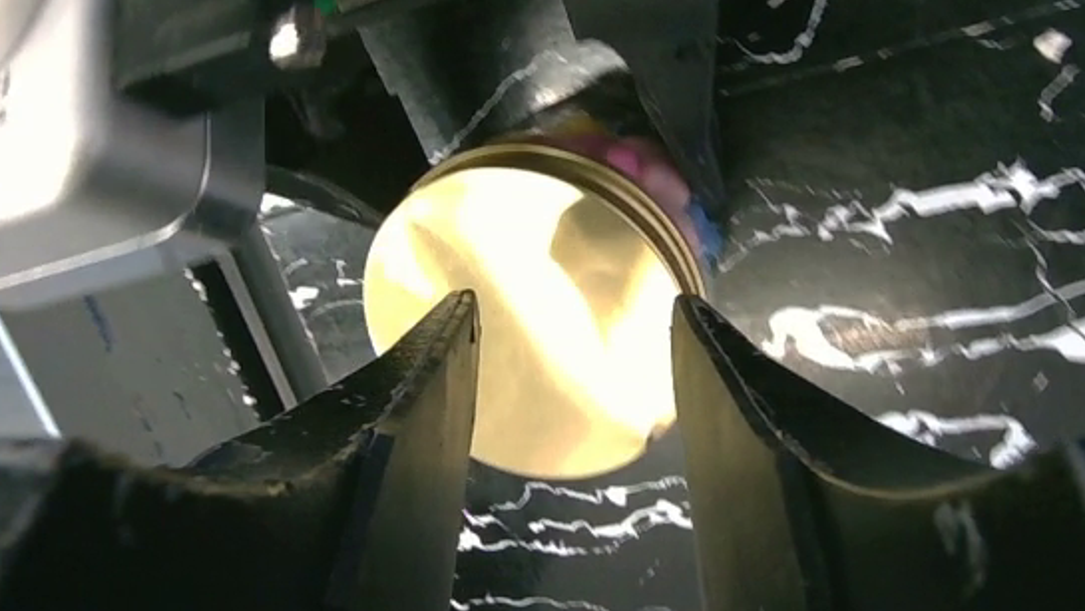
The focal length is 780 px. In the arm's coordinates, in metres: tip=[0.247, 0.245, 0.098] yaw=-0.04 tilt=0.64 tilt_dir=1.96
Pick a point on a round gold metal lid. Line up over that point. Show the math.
Round gold metal lid: at (578, 289)
Spot straight below the gripper: (608, 264)
Error right in the image ≈ -0.007 m
Error up in the image ≈ -0.007 m
Image right, in the arm's axes = (cos(yaw), sin(yaw)) = (cos(-0.04), sin(-0.04)) = (0.999, -0.040)
Image up, in the arm's axes = (-sin(yaw), cos(yaw)) = (0.040, 0.999)
Move = error right * image right + error up * image up = -0.007 * (0.999, -0.040) + (-0.007) * (0.040, 0.999) = (-0.007, -0.007) m
Goal = tip + move = (0.247, 0.245) + (-0.007, -0.007) = (0.240, 0.238) m
Distance to move = sqrt((-0.007)^2 + (-0.007)^2) = 0.010 m
Lined up before the move (within 0.02 m)? 0.010 < 0.02, so yes
